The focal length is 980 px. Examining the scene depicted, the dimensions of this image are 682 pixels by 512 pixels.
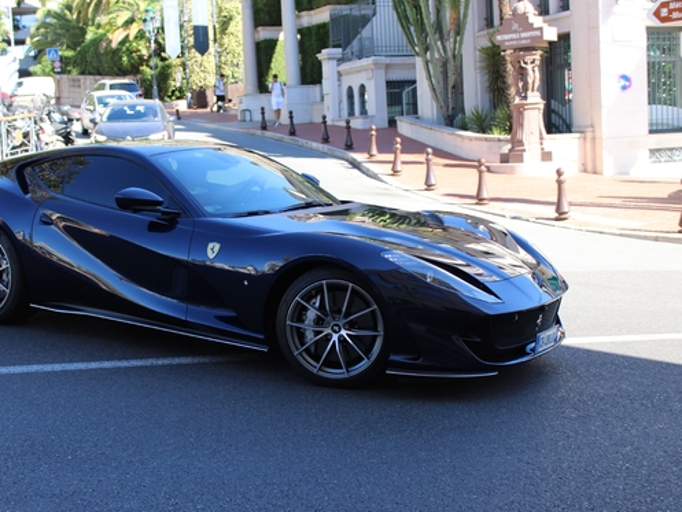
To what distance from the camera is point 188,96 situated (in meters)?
56.5

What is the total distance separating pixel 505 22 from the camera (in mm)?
22953

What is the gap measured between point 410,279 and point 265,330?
101 centimetres

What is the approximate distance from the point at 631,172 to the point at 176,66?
127 feet

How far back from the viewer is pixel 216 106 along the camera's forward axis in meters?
51.5

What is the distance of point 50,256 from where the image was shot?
6.68m

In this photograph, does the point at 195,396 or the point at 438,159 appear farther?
the point at 438,159

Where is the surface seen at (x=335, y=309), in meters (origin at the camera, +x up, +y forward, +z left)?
(-0.31, 5.65, 0.03)

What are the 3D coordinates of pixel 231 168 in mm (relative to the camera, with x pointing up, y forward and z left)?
(620, 6885, 776)

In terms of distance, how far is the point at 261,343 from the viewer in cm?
589

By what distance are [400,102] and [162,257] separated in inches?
1211

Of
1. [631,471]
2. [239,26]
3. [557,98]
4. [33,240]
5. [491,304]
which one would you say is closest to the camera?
[631,471]

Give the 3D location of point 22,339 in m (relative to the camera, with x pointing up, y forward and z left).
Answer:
(-0.59, 6.78, 2.24)

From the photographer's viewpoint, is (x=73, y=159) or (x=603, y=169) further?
(x=603, y=169)

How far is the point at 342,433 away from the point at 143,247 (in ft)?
6.80

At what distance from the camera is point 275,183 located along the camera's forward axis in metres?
6.99

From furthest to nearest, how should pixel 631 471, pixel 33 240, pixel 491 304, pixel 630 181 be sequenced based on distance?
pixel 630 181
pixel 33 240
pixel 491 304
pixel 631 471

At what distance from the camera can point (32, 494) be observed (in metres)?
4.14

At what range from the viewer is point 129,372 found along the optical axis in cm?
603

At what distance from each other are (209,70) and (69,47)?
72.9ft

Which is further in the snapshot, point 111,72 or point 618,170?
point 111,72

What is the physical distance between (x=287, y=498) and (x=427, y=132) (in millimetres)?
25557

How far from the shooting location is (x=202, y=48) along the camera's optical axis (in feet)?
178
